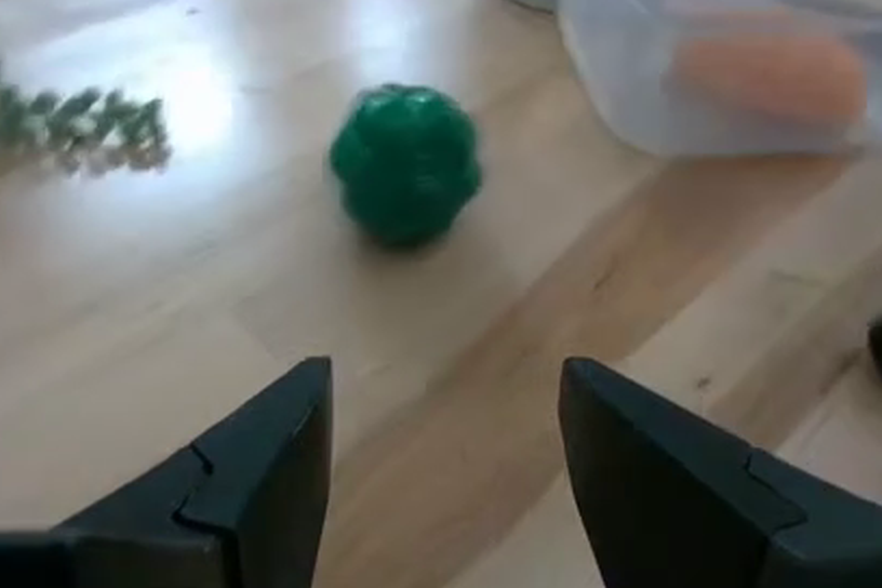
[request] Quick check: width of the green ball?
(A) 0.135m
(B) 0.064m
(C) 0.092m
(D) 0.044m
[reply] D
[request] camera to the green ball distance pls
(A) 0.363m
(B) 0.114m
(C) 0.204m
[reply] C
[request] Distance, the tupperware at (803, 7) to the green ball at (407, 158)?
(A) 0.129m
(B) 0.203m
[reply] A
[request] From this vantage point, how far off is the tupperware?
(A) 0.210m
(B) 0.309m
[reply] A
